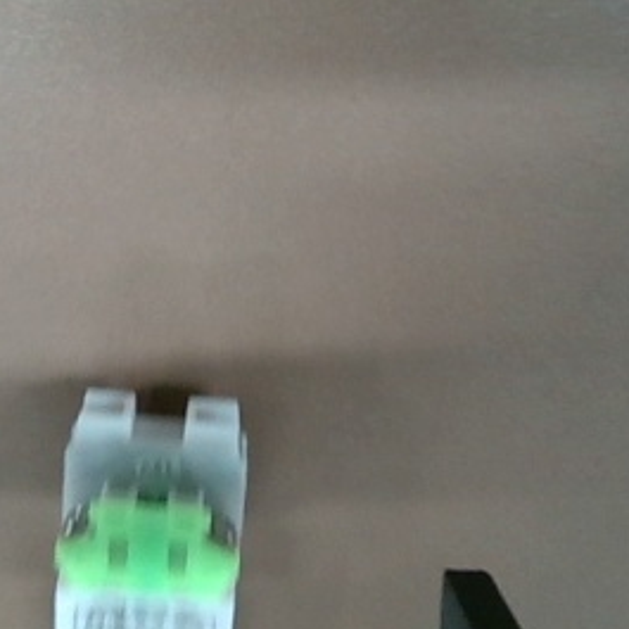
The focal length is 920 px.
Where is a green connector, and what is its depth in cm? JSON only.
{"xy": [143, 547], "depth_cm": 18.2}
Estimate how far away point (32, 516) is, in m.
0.211
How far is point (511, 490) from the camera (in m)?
0.208
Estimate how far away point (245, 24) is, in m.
0.175
